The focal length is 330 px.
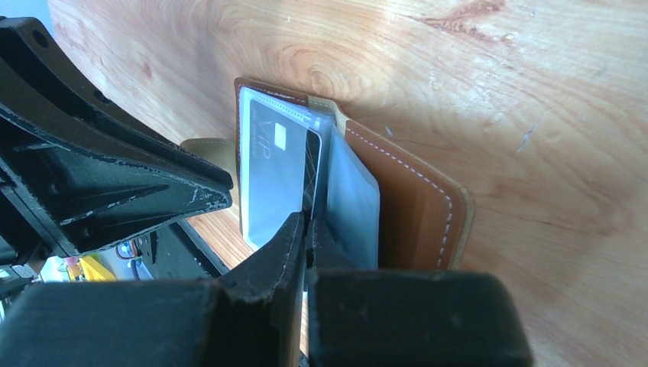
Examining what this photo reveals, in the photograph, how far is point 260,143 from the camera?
15.8 centimetres

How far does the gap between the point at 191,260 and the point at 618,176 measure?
31.5cm

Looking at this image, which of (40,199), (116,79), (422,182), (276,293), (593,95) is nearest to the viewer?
(276,293)

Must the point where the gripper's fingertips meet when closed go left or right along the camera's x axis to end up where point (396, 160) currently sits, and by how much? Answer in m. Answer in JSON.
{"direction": "right", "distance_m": 0.032}

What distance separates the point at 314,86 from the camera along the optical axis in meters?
0.146

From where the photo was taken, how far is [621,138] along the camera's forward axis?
7.9cm

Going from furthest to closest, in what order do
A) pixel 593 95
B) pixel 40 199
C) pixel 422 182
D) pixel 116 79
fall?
pixel 116 79, pixel 40 199, pixel 422 182, pixel 593 95

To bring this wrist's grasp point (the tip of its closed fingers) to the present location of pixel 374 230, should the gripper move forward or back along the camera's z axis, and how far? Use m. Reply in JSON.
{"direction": "back", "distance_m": 0.038}

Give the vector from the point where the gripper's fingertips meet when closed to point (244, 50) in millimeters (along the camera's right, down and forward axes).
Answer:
(-34, -88, 25)

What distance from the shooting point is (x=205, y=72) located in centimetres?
20.8

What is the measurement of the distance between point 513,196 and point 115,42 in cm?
36.0

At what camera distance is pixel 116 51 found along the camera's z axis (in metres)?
0.316

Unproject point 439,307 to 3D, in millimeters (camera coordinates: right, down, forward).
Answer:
(11, 12, 31)

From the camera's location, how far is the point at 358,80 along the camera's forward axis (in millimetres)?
129

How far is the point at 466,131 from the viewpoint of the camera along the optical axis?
0.104 meters

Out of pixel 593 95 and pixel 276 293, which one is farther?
pixel 593 95

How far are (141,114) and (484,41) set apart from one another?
305 mm

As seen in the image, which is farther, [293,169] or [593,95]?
[293,169]

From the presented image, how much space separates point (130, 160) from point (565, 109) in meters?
0.167

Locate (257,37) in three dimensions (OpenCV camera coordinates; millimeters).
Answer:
(-32, -73, 165)

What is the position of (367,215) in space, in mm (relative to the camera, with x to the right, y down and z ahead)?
(16, 11, 113)

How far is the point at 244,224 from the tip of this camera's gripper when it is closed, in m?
0.059

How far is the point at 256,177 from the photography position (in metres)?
0.169

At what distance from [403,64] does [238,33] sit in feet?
0.337

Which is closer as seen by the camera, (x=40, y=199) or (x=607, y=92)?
(x=607, y=92)

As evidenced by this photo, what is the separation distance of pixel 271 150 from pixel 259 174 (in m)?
0.019

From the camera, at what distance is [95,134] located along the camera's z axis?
14.6cm
